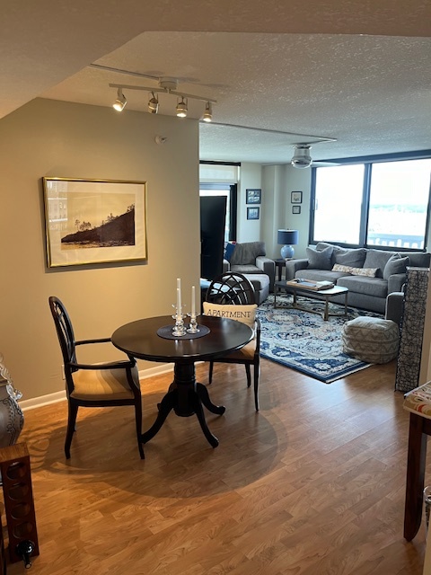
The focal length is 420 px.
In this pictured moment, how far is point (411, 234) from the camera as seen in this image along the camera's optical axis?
275 inches

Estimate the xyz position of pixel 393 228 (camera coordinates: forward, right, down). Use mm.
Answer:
(7219, 3055, -1008)

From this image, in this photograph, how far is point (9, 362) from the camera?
10.7 ft

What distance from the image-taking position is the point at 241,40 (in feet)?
6.82

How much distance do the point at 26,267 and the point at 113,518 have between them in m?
1.93

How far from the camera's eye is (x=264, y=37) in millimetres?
2031

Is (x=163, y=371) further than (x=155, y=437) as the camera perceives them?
Yes

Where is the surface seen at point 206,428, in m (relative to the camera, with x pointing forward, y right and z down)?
(2.86, -0.06, 0.95)

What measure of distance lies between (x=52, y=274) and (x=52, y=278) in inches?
1.1

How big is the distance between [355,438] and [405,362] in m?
1.05

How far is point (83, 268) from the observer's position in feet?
11.5

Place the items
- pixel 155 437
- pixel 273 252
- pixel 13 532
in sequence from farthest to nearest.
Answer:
pixel 273 252 > pixel 155 437 > pixel 13 532

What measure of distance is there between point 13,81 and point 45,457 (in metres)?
2.20

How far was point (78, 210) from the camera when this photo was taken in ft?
11.2

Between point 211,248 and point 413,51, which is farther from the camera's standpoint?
point 211,248

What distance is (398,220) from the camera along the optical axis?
7.13 meters

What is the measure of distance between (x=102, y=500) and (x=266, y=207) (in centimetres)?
731

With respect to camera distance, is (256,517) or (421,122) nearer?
(256,517)

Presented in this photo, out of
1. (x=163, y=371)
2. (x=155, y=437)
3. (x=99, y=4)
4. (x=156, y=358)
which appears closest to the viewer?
(x=99, y=4)

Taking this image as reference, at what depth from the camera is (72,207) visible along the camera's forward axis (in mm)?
3363

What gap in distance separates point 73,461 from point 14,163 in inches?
83.3

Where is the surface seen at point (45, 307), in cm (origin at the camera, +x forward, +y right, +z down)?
(334, -135, 16)

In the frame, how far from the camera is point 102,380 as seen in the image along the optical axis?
2.80 meters
